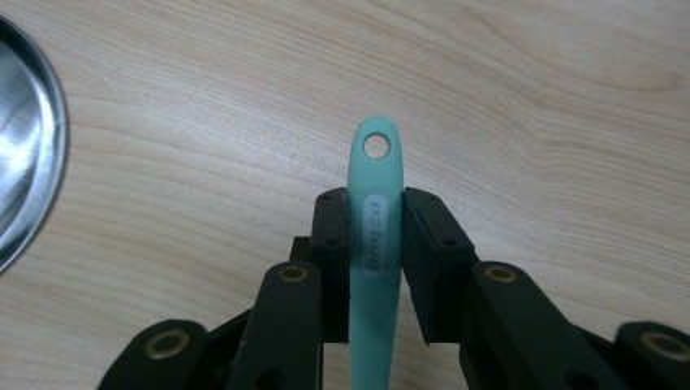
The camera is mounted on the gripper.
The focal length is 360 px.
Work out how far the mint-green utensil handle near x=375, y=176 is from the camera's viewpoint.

~9.9 centimeters

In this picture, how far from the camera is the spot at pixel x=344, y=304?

~7.9 centimeters

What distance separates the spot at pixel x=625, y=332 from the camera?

~5.7 centimeters

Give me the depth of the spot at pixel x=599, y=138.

~15.1 centimeters

